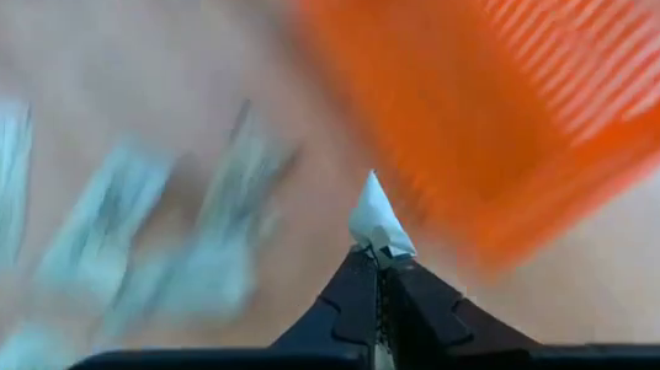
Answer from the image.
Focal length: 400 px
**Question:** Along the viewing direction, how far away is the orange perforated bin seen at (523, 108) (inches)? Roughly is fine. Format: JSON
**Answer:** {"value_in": 7}

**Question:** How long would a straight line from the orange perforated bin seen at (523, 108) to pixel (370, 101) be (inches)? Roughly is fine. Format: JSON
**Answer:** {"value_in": 3}

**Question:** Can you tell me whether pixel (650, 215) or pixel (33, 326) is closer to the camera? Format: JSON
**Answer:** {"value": "pixel (33, 326)"}

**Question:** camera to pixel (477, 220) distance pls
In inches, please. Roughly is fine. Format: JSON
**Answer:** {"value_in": 7}

